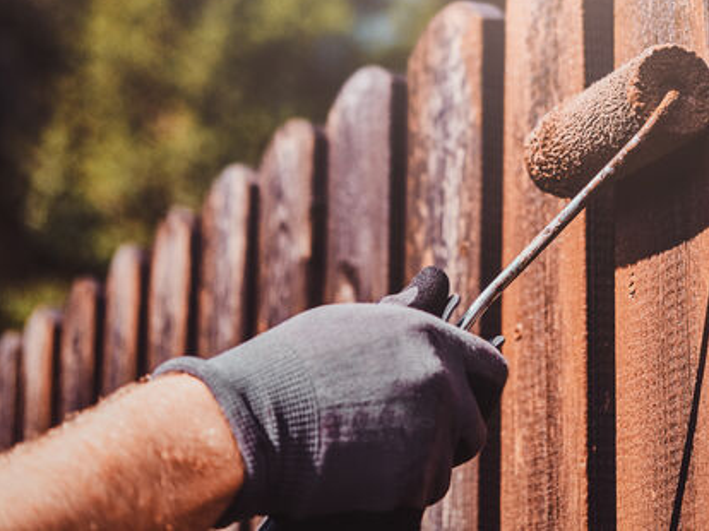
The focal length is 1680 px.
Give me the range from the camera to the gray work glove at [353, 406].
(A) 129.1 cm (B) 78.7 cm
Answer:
B
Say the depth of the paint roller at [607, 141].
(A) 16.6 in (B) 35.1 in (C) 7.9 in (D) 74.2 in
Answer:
B
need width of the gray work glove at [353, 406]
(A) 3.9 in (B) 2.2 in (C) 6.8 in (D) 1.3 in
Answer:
A
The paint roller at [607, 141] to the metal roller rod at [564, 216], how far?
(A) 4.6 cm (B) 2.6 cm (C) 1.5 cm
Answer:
A
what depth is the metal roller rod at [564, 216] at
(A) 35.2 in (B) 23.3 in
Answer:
A
